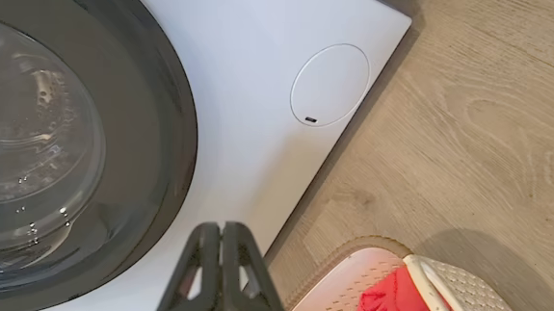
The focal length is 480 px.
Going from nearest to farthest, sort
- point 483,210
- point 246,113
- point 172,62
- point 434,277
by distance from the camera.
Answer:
point 434,277 → point 172,62 → point 483,210 → point 246,113

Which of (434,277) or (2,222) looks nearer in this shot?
(434,277)

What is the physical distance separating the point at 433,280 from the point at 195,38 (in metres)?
0.33

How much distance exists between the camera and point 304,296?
19.87 inches

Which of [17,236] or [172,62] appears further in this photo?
[17,236]

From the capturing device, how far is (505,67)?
539mm

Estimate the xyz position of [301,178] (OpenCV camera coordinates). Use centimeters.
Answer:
(3.2, 3.3, 69.1)

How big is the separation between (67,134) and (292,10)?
11.32 inches

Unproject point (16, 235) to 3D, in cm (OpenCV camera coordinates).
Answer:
(-32.3, 10.0, 55.6)

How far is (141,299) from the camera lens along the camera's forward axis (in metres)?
0.70

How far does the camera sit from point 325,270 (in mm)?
486

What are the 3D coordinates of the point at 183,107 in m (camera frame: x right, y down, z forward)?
(-0.100, -0.051, 0.500)

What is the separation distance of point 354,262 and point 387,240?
0.06m

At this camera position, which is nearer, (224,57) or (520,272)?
(520,272)

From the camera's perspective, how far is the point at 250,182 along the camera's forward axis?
0.65 meters

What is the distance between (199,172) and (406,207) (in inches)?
10.10

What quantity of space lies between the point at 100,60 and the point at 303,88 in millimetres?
256

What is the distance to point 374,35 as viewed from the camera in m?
0.60

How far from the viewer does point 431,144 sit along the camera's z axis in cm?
59.2

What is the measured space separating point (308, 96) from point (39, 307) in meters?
0.44

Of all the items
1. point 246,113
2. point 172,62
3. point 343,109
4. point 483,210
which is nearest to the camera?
point 172,62

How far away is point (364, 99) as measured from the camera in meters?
0.69

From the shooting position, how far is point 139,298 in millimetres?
698
